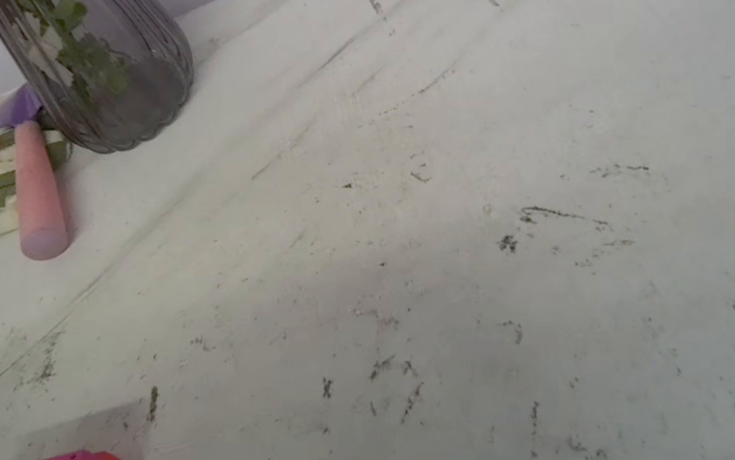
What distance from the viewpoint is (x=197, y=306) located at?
0.953 ft

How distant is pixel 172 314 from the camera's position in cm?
29.2

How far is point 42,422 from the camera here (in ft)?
0.918

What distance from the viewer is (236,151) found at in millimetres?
340

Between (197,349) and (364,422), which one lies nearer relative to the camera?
(364,422)

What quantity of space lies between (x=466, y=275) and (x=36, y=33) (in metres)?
0.260

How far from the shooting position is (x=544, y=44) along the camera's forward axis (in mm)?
318

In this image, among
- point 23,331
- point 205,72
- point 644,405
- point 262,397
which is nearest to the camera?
point 644,405

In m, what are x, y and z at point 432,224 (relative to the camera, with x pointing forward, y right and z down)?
(0.280, 0.028, -0.004)

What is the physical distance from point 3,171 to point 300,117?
21.9 cm

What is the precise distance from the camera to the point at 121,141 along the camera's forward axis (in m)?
0.361

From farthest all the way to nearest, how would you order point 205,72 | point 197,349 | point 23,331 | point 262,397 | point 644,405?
point 205,72 > point 23,331 > point 197,349 > point 262,397 > point 644,405

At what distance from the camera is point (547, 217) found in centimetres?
26.5

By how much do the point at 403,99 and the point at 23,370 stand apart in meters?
0.244

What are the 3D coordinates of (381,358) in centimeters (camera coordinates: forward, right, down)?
(25.3, 0.4, 4.8)

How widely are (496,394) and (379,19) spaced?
0.748 ft

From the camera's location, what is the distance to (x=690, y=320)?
23.1 cm

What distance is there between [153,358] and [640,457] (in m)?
0.205

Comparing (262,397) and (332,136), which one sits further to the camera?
(332,136)

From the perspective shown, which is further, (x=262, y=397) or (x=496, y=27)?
(x=496, y=27)

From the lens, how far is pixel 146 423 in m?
0.265

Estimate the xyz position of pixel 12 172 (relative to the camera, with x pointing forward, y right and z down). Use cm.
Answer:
(37.7, -24.5, -3.7)

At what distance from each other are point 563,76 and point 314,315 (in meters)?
0.167
